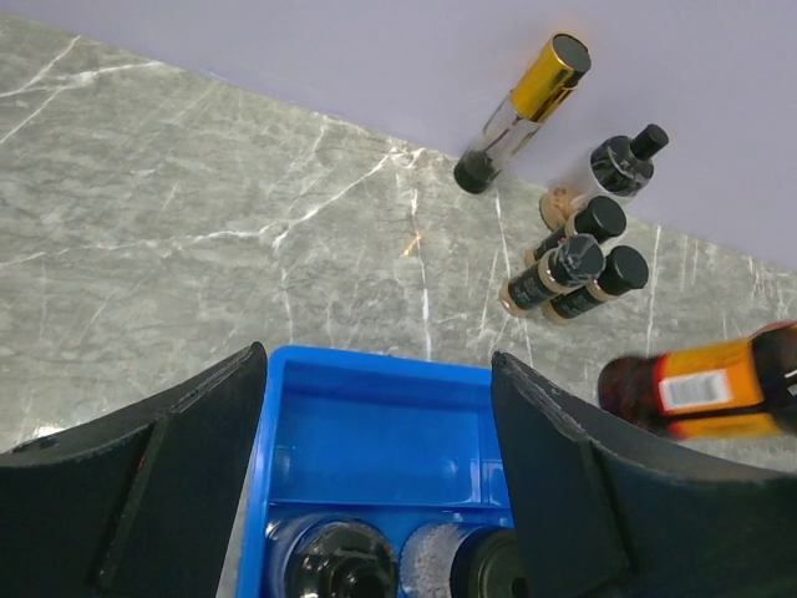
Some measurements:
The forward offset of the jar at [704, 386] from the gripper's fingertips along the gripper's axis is 2.4 inches.
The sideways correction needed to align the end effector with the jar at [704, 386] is 7.2 inches right.
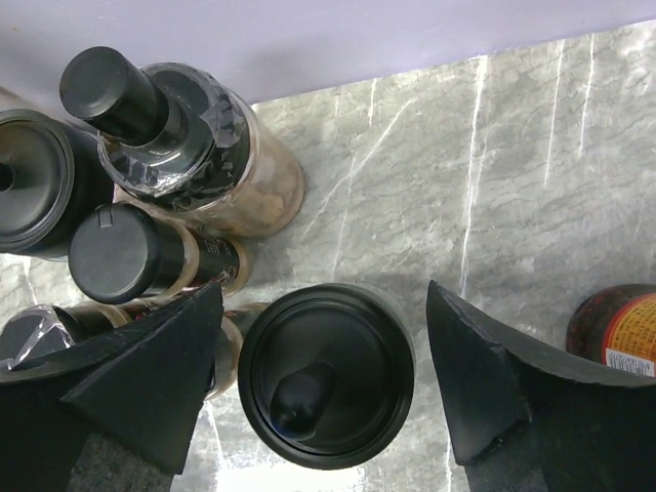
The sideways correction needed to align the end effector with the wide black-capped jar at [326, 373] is 0.1 inches right.
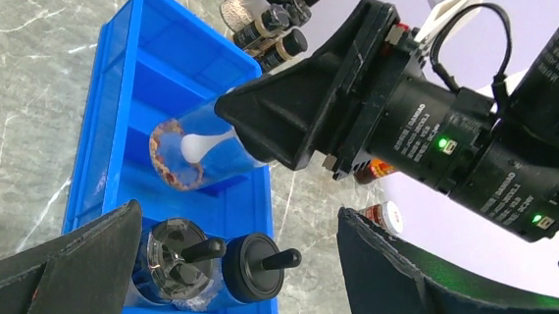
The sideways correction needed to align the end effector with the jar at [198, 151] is 1.4 inches left.
